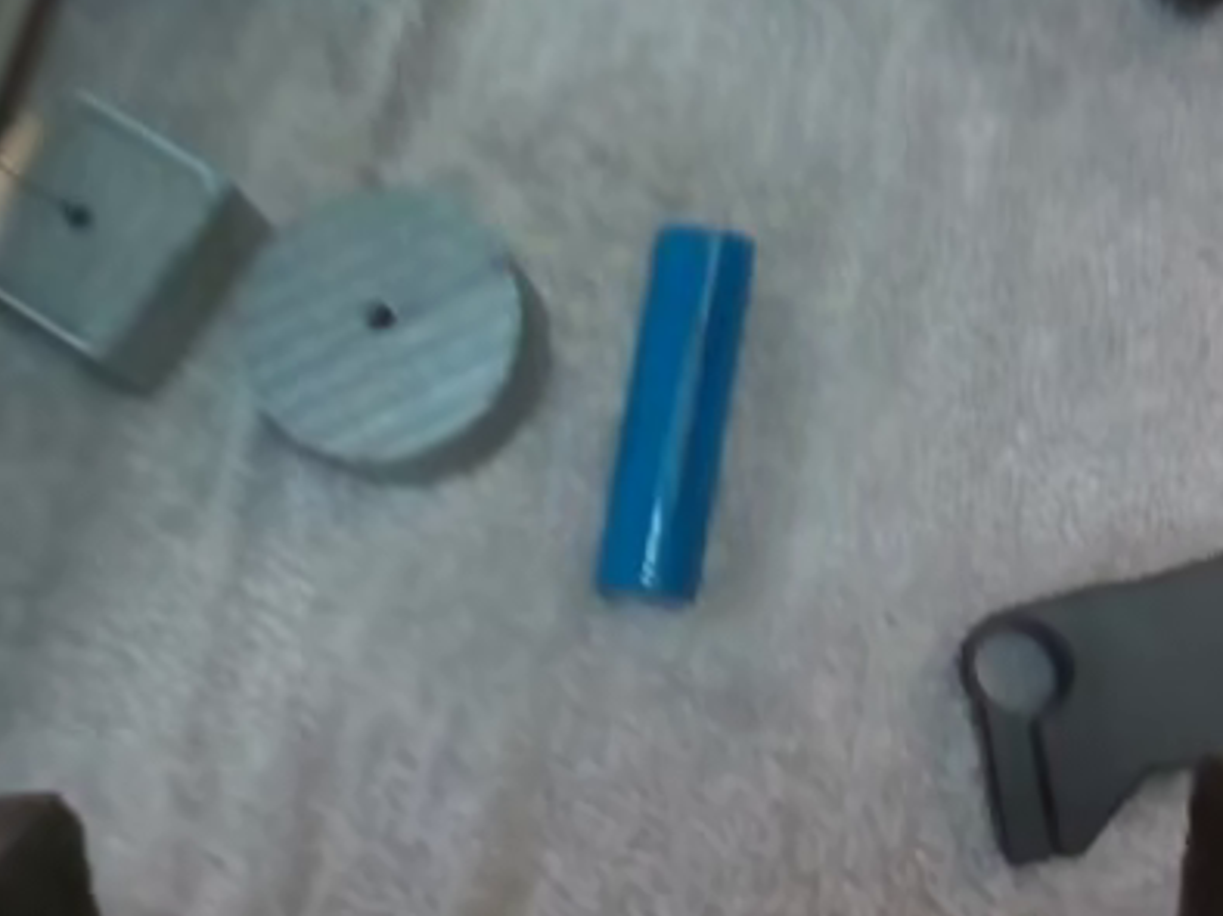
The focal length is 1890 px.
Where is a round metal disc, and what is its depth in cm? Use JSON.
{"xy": [386, 312], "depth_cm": 32.1}
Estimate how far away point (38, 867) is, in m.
0.090
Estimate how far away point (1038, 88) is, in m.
0.340
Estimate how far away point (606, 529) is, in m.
0.320
